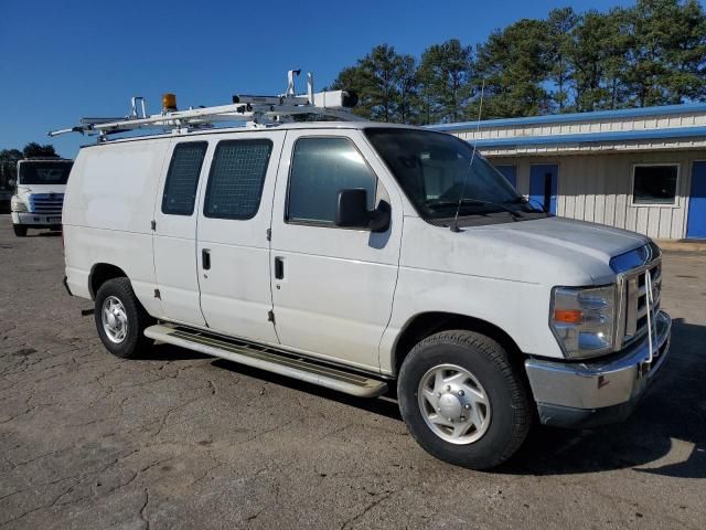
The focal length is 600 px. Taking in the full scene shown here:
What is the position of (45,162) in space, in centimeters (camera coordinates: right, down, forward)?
(-1041, -346, 2019)

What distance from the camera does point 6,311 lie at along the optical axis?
838 cm

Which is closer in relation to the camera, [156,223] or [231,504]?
[231,504]

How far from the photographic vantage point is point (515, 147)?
56.3ft

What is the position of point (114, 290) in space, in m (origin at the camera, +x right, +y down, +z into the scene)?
(-2.40, 0.26, 5.98)

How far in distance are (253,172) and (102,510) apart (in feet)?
8.53

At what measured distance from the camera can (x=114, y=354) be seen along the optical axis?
6148 millimetres

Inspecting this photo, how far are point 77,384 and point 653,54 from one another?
41.6m

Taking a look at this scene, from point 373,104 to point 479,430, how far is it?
50716 millimetres

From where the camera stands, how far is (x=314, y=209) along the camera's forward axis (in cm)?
431

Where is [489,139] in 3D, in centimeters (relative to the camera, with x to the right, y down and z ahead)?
(404, -371, 1766)

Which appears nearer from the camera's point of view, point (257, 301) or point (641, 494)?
point (641, 494)

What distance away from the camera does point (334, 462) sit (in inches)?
151

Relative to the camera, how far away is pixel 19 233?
67.9ft

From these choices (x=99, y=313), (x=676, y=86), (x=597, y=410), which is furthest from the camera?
(x=676, y=86)

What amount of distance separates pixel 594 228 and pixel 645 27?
132ft

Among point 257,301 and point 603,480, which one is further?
point 257,301

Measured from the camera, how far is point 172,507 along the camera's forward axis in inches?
131

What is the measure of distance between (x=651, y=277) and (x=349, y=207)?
2038 mm

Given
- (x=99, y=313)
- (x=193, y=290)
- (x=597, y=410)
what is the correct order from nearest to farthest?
(x=597, y=410) < (x=193, y=290) < (x=99, y=313)

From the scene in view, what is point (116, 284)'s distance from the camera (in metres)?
5.96

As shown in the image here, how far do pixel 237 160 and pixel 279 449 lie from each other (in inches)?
90.8

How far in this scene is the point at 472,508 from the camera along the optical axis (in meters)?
3.28
